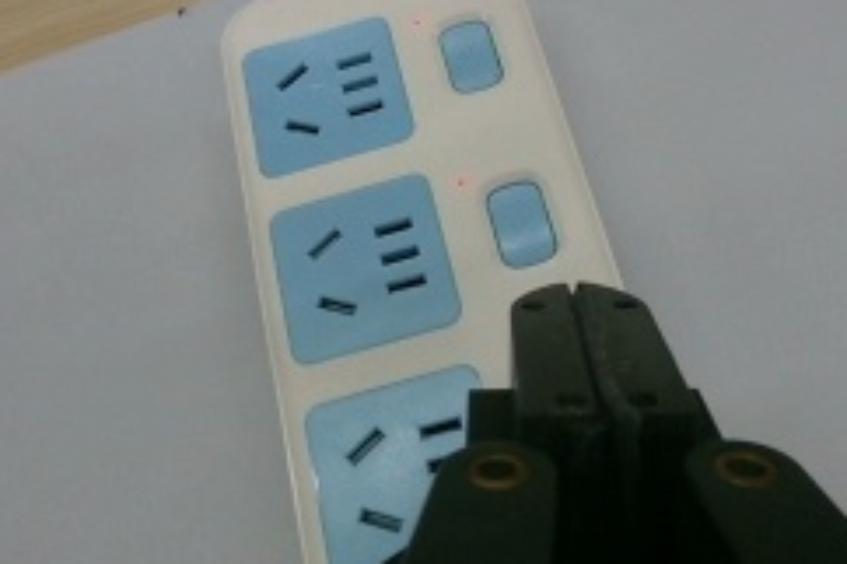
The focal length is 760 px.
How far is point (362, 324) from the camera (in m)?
0.148
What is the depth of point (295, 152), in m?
0.161
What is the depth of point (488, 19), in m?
0.169
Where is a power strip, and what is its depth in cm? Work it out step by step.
Pixel: (362, 239)
Opposite edges: (261, 288), (602, 229)
Span in pixels = √((602 − 261)² + (288 − 229)²) = 346 px
Physical span ≈ 6.9 cm
Depth = focal length × physical span ÷ span in pixels = 760 × 6.9 ÷ 346 = 15.2 cm
